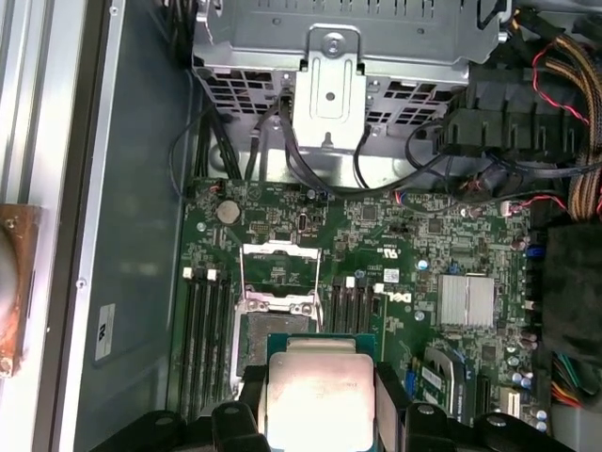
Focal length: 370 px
Q1. Give the depth of the cpu cover at (279, 274) relative to the camera. I need it in centimetres. Roughly is fine. Don't use digits.
A1. thirty-two centimetres

Q2. Which one's nearer, the surface at (533, 233) or the surface at (105, 254)?
A2. the surface at (105, 254)

Q3. The surface at (325, 259) and the surface at (438, 429): which is further from the camera?
A3. the surface at (325, 259)

Q4. Find the depth of the surface at (27, 316). I need it in centimetres. Roughly is fine. Don't use digits.
A4. thirty-four centimetres

Q5. Assess if the surface at (171, 72) is at a larger distance from the camera than the surface at (37, 72). True or false?
A5. false

